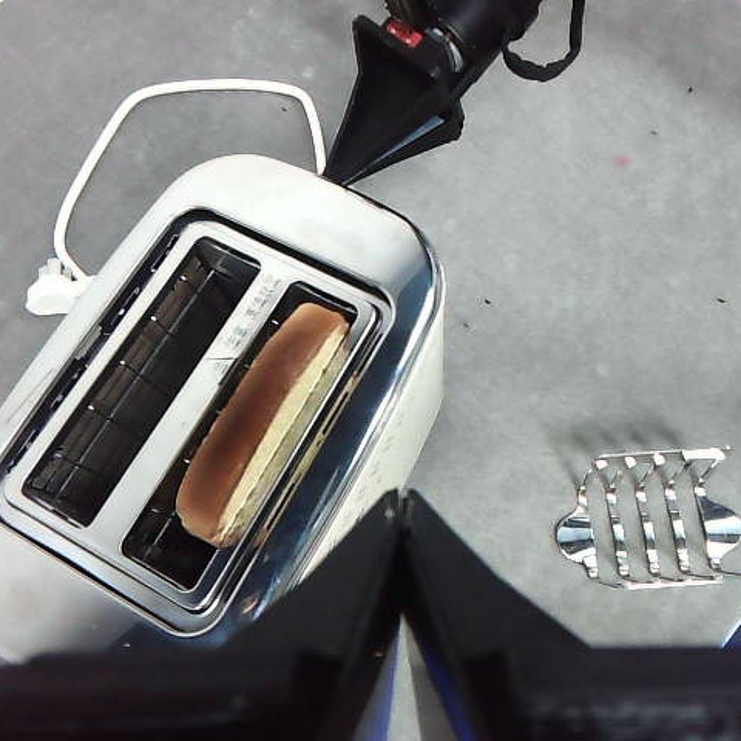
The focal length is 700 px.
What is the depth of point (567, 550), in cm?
45.4
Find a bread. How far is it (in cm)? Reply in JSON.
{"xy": [253, 436], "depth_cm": 27.4}
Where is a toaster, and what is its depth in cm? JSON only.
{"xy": [60, 548], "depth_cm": 29.4}
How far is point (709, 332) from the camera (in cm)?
50.1
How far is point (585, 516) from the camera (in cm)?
46.2
